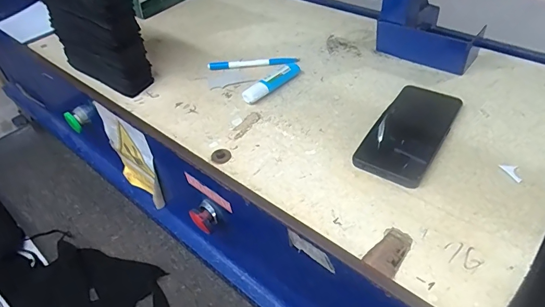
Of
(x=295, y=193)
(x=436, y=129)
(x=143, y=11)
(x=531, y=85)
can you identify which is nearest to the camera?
(x=295, y=193)

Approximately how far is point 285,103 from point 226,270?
25.3 cm

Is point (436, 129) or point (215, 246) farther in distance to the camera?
point (215, 246)

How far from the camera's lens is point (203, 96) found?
0.55m

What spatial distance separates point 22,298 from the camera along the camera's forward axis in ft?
2.24

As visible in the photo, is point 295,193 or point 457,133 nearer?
point 295,193

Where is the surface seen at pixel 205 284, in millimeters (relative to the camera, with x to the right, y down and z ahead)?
(-115, 223, 658)

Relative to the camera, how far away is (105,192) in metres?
0.82

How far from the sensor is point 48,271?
69.9cm

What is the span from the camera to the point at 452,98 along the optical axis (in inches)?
19.15

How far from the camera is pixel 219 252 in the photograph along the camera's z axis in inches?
22.51

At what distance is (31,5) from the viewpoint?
865 mm

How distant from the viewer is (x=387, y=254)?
0.37 m

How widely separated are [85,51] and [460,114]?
1.726ft

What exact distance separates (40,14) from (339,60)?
2.283 ft

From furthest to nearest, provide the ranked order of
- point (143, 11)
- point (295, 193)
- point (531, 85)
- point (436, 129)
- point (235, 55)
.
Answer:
point (143, 11) > point (235, 55) > point (531, 85) > point (436, 129) > point (295, 193)

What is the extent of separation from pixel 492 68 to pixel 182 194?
488 mm

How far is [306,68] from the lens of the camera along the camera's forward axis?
57.9 cm

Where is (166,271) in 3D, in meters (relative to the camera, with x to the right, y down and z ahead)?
(-0.186, 0.206, 0.679)

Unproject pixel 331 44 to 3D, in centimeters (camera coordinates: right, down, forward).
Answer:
(9.5, -17.6, 63.0)

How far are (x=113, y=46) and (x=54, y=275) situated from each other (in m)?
0.44

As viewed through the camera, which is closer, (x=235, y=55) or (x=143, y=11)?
(x=235, y=55)

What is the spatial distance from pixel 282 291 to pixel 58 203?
1.809 ft
